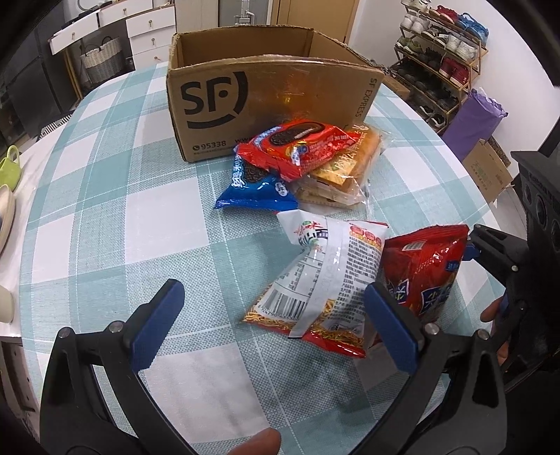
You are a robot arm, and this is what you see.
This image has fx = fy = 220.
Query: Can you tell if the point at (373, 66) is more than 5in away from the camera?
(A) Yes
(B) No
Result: (A)
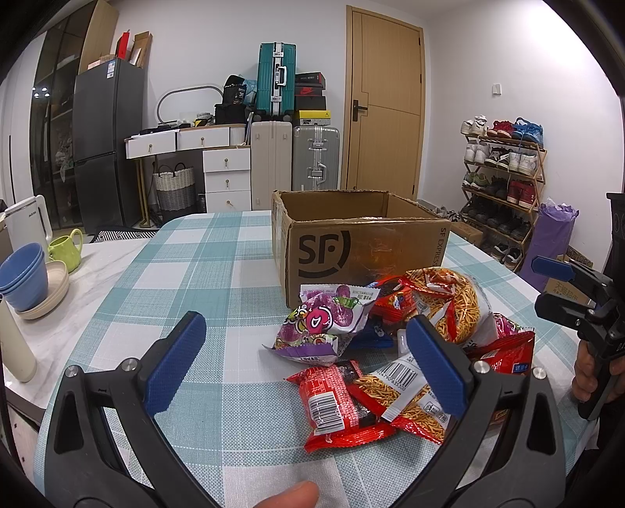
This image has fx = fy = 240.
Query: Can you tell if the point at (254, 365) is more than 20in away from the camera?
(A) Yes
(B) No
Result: (B)
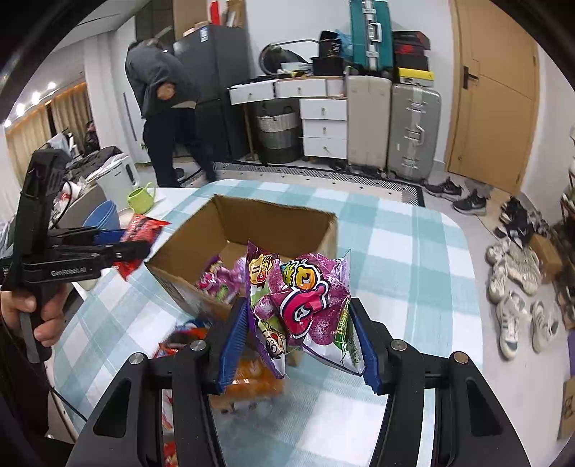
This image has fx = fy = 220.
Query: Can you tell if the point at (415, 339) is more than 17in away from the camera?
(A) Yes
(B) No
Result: (B)
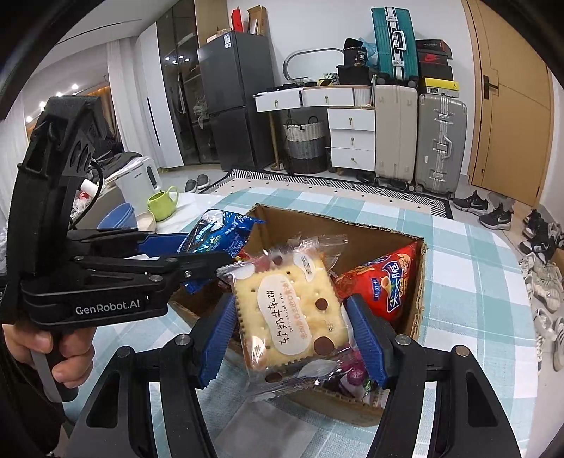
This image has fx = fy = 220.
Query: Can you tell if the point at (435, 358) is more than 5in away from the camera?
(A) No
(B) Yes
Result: (A)
